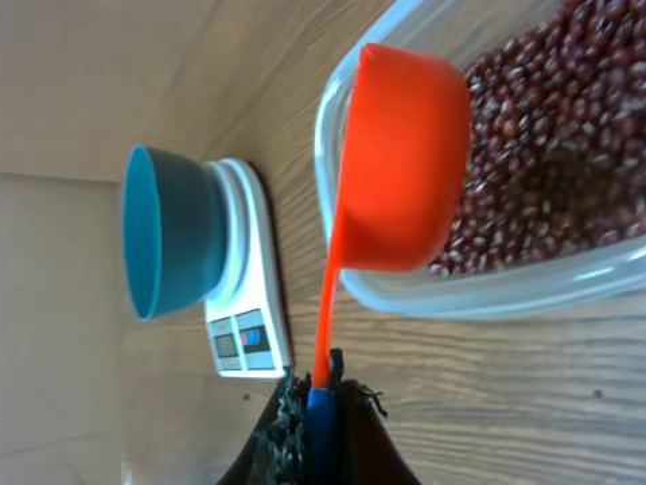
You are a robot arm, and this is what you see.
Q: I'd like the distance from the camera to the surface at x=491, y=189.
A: 185 millimetres.
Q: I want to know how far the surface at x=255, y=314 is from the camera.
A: 397 millimetres.
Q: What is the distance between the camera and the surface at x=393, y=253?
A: 105 millimetres.
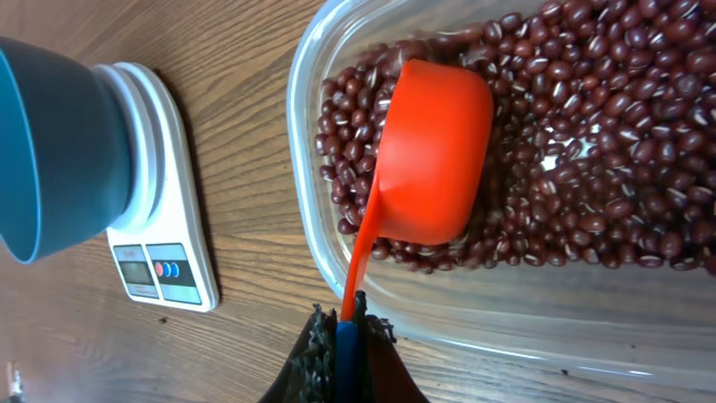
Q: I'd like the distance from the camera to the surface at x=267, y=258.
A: 265 millimetres.
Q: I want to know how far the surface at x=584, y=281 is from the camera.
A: 150 millimetres.
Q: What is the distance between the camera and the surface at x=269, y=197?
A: 255 millimetres.
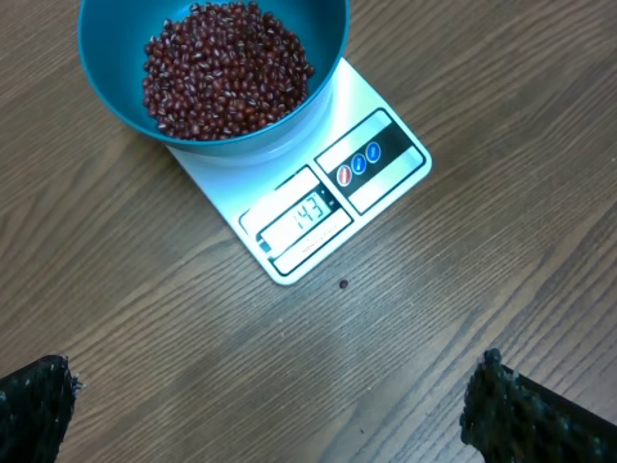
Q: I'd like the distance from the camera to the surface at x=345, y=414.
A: 298 millimetres.
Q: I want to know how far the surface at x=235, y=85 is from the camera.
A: 289 millimetres.
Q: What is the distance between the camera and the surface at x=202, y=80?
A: 290 millimetres.
